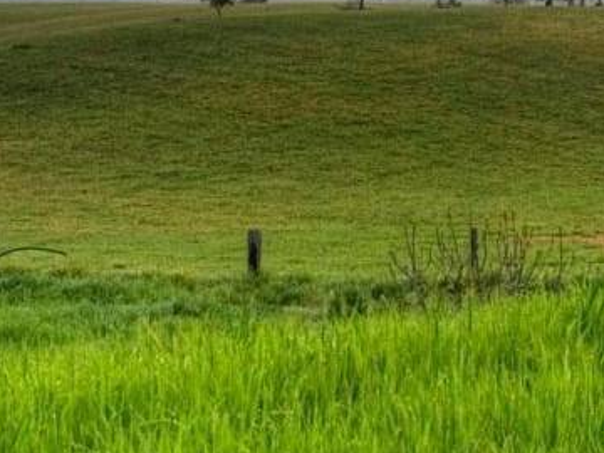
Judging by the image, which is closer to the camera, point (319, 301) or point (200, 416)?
point (200, 416)

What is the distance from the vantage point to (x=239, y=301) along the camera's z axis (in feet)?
67.7

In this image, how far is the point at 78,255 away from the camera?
1047 inches

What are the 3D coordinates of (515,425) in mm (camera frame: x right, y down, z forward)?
(618, 584, 4519)

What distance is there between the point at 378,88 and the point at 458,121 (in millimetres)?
6427

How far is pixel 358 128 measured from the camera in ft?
167

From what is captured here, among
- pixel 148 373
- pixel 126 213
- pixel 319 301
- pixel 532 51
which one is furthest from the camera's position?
pixel 532 51

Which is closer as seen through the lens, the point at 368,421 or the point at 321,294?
the point at 368,421

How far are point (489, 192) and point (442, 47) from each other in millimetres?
27641

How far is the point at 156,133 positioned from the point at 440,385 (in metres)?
44.8

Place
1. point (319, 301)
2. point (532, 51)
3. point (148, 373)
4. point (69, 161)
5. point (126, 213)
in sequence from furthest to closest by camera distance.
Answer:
1. point (532, 51)
2. point (69, 161)
3. point (126, 213)
4. point (319, 301)
5. point (148, 373)

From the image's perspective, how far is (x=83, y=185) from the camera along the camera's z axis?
41.1m

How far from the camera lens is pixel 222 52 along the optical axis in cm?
6566

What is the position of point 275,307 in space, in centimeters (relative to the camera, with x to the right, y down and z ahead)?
(-38, 109, 2020)

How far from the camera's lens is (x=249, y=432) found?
4.15 metres

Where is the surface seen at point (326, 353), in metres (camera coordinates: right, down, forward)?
(0.08, 0.48, 5.79)

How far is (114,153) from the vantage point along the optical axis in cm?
4613

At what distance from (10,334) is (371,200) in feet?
73.3

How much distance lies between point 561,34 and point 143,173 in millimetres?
35263

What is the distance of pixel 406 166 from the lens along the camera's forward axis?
45.0m

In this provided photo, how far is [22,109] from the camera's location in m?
53.6

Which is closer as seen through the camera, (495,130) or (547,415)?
(547,415)

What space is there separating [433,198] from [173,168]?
839 cm
